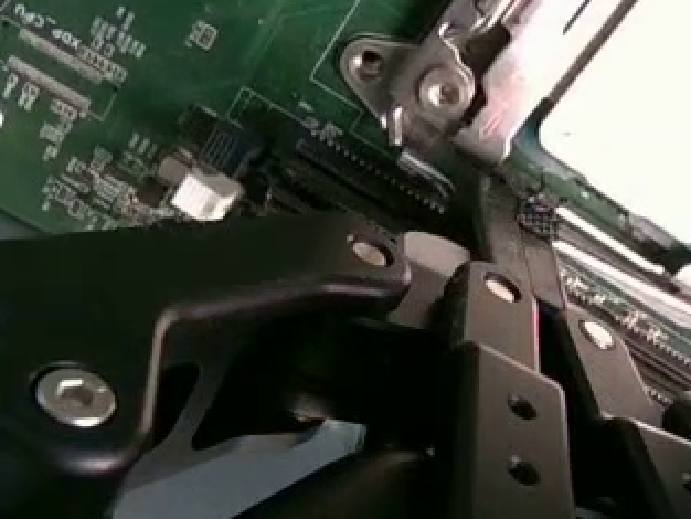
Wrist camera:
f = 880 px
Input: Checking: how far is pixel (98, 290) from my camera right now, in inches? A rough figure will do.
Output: 3 inches
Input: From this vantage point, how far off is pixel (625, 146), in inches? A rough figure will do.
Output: 6 inches
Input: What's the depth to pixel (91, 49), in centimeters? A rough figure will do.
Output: 15 centimeters
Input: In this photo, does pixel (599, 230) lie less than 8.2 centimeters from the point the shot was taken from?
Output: No
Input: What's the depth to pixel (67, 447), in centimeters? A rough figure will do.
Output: 7 centimeters
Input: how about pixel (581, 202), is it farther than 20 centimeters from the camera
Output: No
